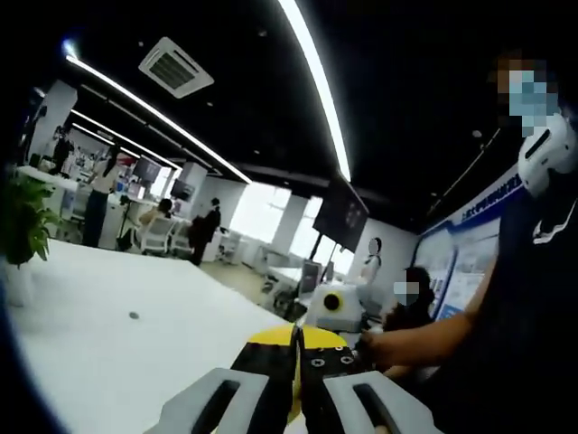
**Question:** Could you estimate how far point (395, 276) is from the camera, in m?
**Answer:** It's roughly 3.563 metres from the lens.

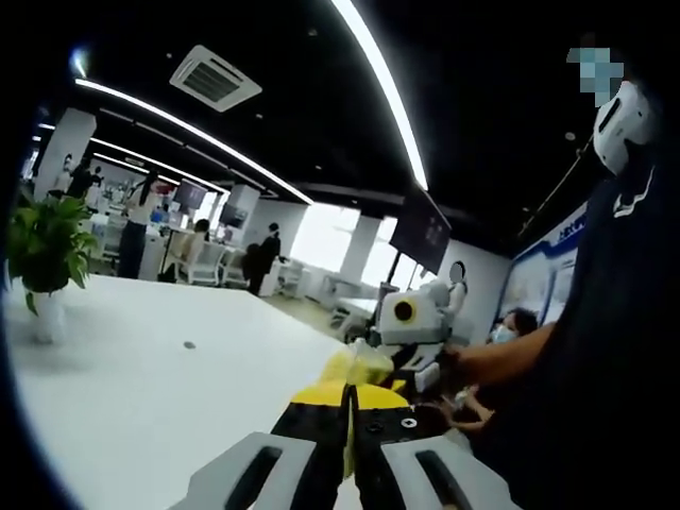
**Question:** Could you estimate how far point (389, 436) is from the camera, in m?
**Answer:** It's roughly 0.062 metres from the lens.

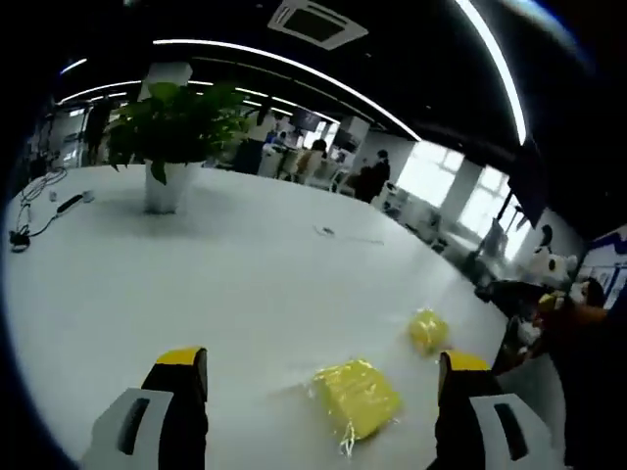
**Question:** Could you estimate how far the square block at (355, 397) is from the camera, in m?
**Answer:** It's roughly 0.176 metres from the lens.

